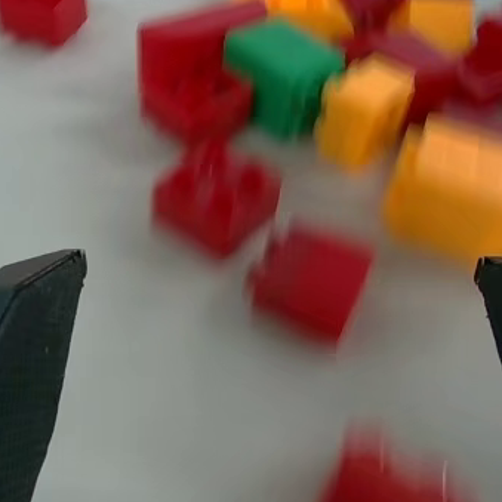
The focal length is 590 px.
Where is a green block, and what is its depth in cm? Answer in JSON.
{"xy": [289, 65], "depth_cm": 21.4}
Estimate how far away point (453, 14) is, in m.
0.263
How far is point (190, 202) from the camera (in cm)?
17.4
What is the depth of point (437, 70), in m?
0.229
